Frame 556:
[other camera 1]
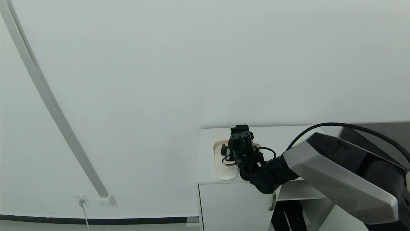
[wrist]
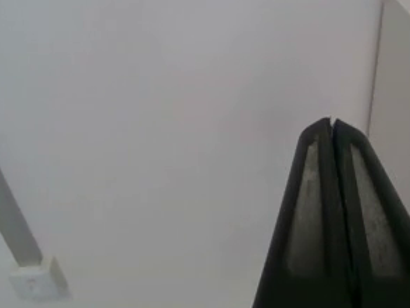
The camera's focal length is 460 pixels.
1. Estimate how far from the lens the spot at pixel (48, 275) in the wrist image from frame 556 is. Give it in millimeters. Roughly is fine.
791 millimetres.
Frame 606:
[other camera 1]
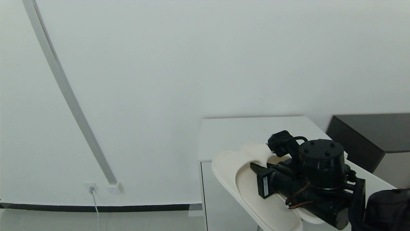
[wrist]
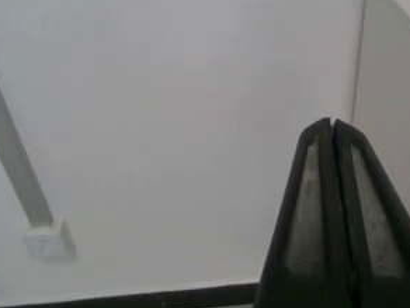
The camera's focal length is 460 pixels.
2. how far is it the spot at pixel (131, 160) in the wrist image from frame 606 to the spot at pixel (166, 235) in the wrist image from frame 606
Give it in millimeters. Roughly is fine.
185 millimetres or so.
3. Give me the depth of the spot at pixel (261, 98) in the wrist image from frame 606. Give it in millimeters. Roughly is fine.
699 millimetres or so.
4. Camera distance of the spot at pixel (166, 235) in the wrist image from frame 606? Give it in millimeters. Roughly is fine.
It's roughly 887 millimetres from the lens.
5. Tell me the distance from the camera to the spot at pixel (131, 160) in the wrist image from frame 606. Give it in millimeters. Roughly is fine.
Looks like 777 millimetres.
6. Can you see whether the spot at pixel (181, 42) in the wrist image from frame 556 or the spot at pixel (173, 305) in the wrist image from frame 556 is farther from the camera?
The spot at pixel (173, 305) in the wrist image from frame 556 is farther.
